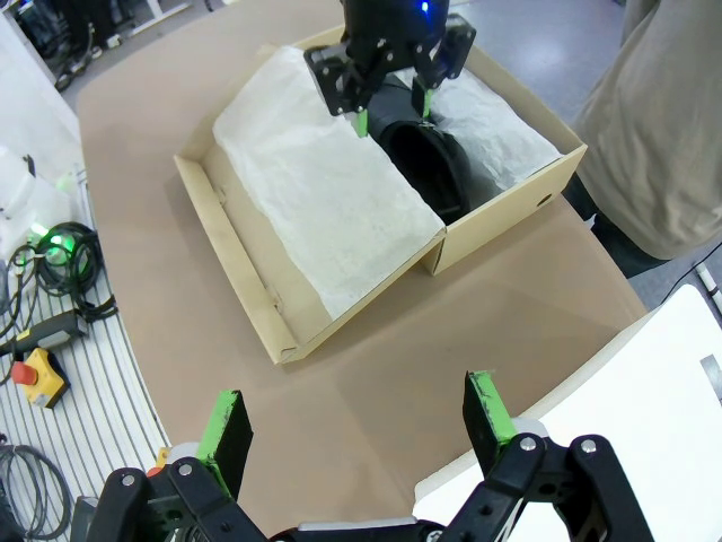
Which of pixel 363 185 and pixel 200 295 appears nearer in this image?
pixel 363 185

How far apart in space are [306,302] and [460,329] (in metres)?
0.180

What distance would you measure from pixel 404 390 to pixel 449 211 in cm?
19.9

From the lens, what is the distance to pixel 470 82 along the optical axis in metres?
0.463

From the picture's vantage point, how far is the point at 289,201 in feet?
1.505

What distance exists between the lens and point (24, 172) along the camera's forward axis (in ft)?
1.795

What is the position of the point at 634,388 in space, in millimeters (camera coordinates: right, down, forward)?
(245, 98, 299)

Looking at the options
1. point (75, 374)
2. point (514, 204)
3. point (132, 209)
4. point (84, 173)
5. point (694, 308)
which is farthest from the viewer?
point (84, 173)

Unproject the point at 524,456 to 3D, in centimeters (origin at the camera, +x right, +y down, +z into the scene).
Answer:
(4.0, 4.4, 8.9)

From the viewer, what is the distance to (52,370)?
549 millimetres

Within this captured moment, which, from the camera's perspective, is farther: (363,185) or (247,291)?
(247,291)

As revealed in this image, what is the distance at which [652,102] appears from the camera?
17.65 inches

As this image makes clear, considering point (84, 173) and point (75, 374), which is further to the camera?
point (84, 173)

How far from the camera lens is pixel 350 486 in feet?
1.311

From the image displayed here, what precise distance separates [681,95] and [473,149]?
33.9 centimetres

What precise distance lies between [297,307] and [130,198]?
330mm

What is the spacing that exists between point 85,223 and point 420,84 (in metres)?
0.721

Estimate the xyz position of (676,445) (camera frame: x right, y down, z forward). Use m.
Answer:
(0.336, 0.177, 0.315)

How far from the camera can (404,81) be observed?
1.517 feet

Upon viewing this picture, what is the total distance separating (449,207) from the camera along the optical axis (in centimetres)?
42.5

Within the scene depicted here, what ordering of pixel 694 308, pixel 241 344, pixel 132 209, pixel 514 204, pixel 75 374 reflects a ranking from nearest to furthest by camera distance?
1. pixel 694 308
2. pixel 514 204
3. pixel 241 344
4. pixel 132 209
5. pixel 75 374

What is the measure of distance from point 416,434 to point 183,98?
63.6 cm

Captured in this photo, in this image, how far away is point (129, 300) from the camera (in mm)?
487
